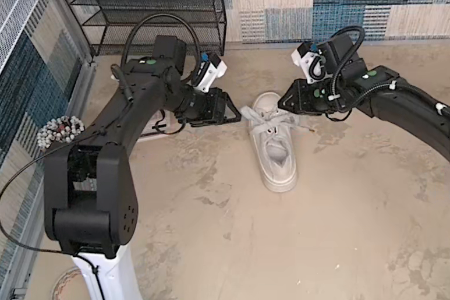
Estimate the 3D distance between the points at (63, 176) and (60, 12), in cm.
73.9
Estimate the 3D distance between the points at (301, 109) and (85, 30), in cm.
70.7
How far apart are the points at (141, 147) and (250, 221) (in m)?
0.31
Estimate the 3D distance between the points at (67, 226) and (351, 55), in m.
0.50
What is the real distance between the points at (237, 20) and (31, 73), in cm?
51.0
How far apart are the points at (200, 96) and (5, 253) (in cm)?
52.5
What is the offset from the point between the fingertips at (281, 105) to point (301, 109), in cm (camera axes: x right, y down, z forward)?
3.9, 0.3, -10.6
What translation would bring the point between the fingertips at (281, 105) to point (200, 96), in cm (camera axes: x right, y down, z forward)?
-15.1, -2.2, -11.3
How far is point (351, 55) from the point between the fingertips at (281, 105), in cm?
22.9
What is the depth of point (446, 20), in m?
1.22
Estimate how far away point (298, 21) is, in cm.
121.3
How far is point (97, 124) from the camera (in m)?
0.57
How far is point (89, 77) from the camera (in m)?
1.20
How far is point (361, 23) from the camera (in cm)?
122.8
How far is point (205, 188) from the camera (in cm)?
96.5
